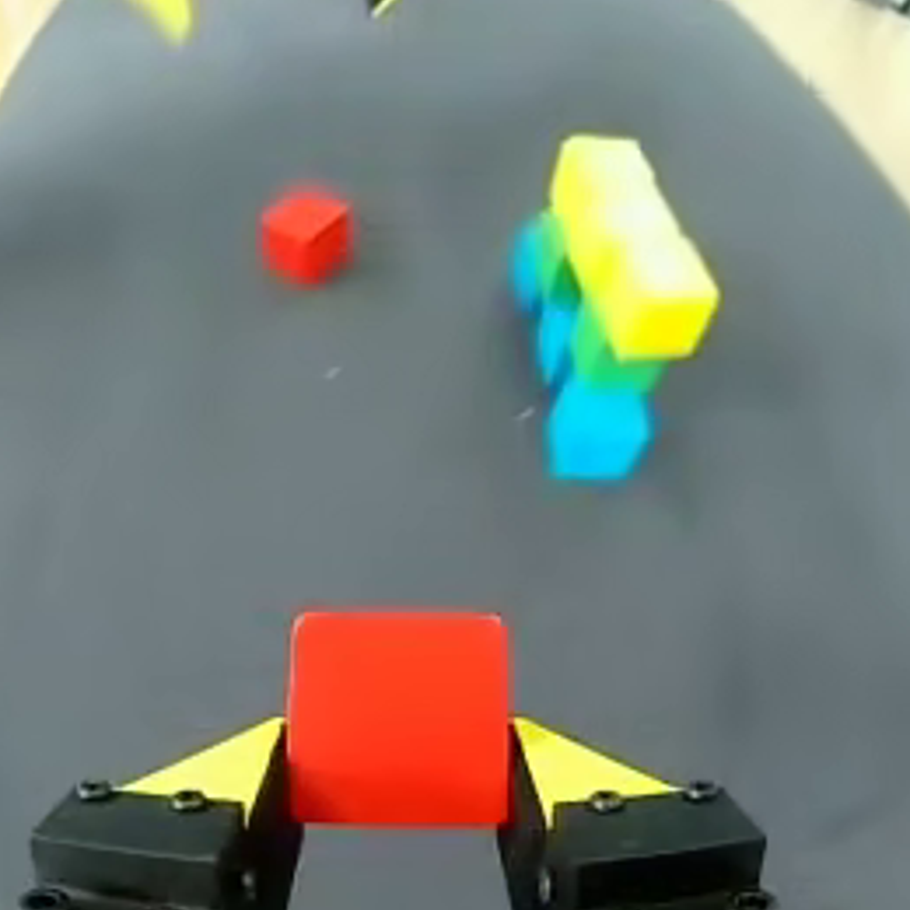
Query: If a sideways scanning beam hits the red cube at column 306, row 225 after the green cube at column 600, row 365, is it travelling toward the right or left?
Result: left
Query: If the green cube at column 600, row 365 were knocked directly away from the red cube at column 306, row 225, would it slide toward the right or left edge of the picture?
Result: right
